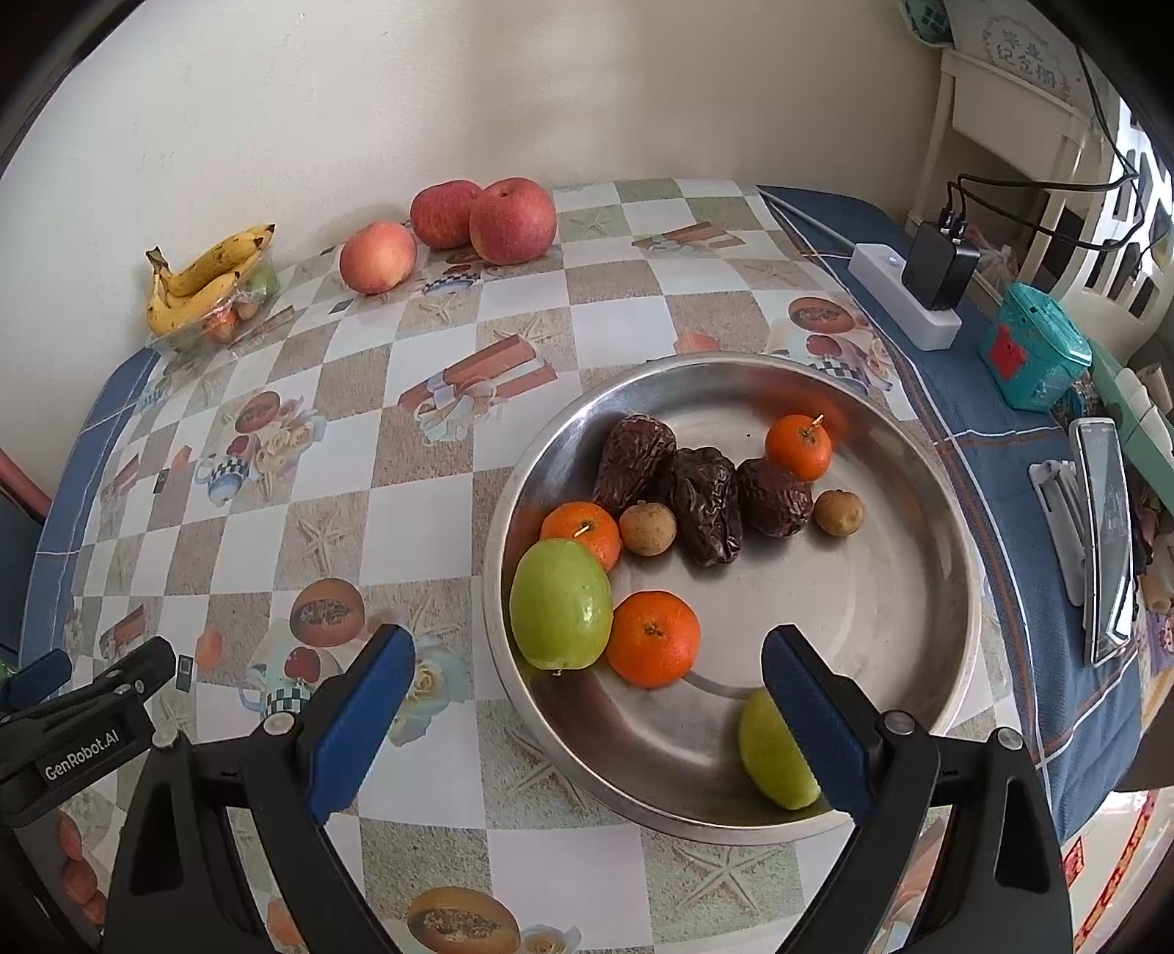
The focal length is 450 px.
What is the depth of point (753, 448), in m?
0.23
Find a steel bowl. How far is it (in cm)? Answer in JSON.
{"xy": [886, 601], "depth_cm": 18.2}
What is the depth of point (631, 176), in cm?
40.4
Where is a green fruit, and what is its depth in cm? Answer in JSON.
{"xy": [560, 594], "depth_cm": 15.2}
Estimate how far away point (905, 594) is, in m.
0.18
